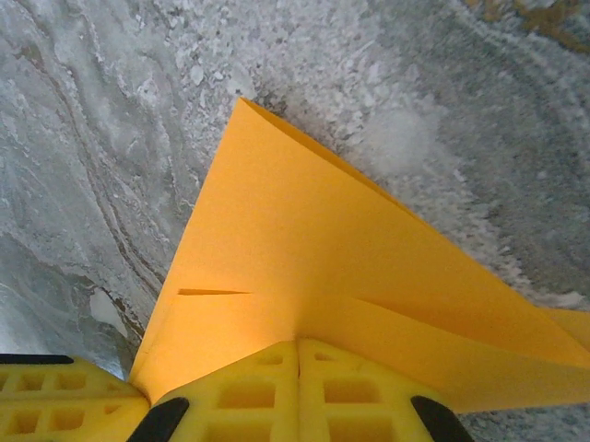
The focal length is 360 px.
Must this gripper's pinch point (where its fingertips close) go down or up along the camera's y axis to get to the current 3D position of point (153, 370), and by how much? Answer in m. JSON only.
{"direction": "down", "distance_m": 0.019}

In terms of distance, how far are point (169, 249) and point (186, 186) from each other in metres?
0.023

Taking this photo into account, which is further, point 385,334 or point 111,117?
point 111,117

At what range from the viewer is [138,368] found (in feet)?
0.447

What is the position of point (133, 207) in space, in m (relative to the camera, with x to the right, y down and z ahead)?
(-0.049, -0.004, 0.109)

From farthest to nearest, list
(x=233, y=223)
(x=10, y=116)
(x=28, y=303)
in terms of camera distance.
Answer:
(x=28, y=303)
(x=10, y=116)
(x=233, y=223)

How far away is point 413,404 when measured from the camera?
0.198 ft

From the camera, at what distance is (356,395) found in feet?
0.237

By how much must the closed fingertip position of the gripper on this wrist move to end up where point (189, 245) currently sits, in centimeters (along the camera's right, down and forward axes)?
(-3.1, -2.9, 0.6)

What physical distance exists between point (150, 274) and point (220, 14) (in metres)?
0.080

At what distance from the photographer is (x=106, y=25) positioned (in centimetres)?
9.0

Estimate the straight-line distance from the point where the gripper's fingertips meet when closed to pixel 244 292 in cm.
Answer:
2.2

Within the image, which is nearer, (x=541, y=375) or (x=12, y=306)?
(x=541, y=375)

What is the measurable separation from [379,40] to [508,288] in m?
0.049

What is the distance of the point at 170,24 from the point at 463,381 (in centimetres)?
9.8

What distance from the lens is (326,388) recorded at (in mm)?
70

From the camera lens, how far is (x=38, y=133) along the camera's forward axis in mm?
121

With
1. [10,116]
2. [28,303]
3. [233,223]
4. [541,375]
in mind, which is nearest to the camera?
[541,375]

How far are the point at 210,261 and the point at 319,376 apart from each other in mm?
43

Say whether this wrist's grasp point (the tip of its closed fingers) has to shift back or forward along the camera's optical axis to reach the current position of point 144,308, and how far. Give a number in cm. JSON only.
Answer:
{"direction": "forward", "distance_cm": 3.1}

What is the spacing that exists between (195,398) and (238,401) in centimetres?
1.2

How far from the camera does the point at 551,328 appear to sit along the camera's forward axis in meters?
0.060

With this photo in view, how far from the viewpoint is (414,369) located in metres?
0.074

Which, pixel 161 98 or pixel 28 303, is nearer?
pixel 161 98

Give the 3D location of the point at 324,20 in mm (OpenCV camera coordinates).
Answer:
(5, -36, 64)

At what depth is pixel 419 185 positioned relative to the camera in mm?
66

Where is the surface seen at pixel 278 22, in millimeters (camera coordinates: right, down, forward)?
(-3, -38, 69)
